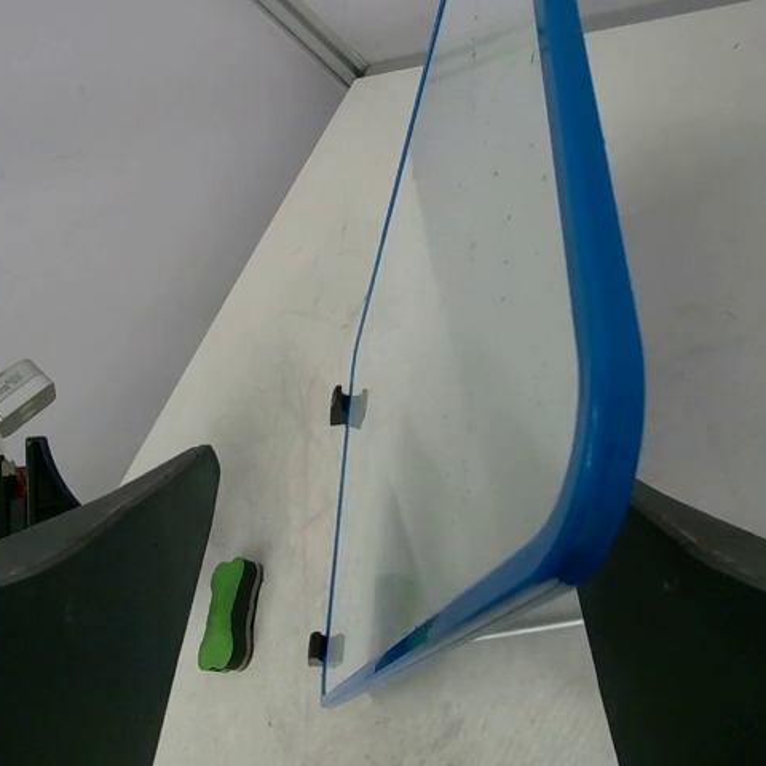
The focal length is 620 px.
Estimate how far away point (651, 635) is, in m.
0.100
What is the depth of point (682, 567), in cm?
9.0
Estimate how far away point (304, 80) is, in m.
0.713
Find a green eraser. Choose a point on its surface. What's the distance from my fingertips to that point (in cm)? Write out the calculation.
Where the fingertips would meet: at (384, 465), depth: about 14.9 cm
Green eraser: at (225, 647), depth: about 40.2 cm
Ahead = object depth - fingertip depth = 40.2 - 14.9 = 25.3 cm
Right of the fingertips: about -10.5 cm
Down from the fingertips: about 14.8 cm
Straight-line distance = sqrt(ahead^2 + right^2 + down^2) = sqrt(25.3^2 + (-10.5)^2 + 14.8^2) = 31.1 cm
